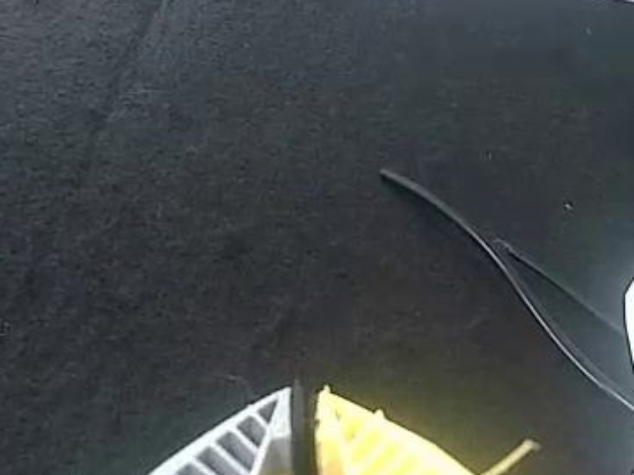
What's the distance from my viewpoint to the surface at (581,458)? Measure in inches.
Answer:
8.7 inches or so.
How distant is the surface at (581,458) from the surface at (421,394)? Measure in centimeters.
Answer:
I get 4.9 centimeters.
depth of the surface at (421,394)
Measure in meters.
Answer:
Depth: 0.228 meters.
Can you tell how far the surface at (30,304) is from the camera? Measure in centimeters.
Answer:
I'd estimate 23.5 centimeters.
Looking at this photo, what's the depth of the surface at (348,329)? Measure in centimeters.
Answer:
Looks like 24.1 centimeters.
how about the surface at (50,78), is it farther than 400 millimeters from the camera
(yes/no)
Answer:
no
